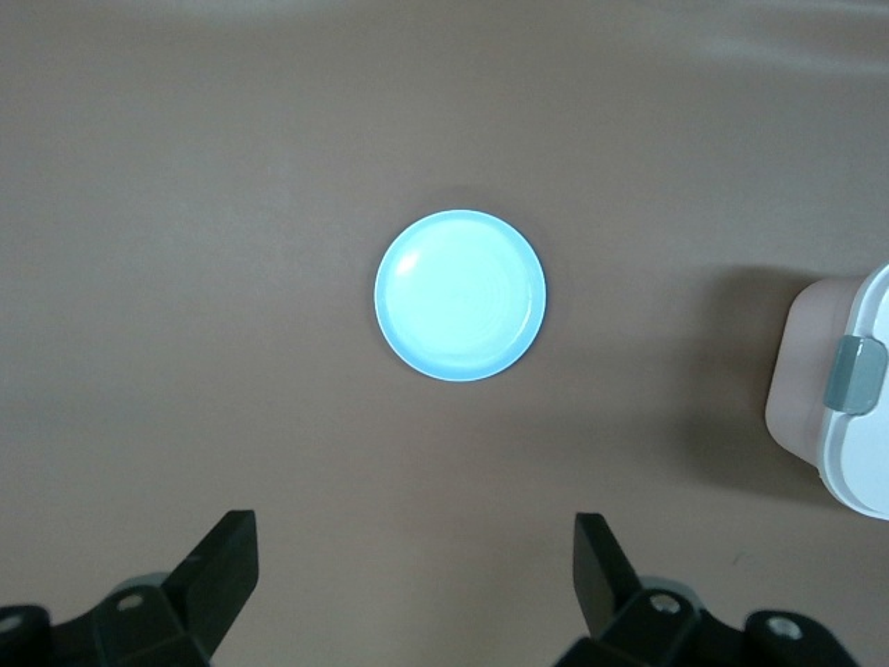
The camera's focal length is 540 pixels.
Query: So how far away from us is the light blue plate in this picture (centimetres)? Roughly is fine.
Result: Maybe 60 centimeters.
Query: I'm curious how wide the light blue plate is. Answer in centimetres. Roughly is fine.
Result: Looks like 19 centimeters.
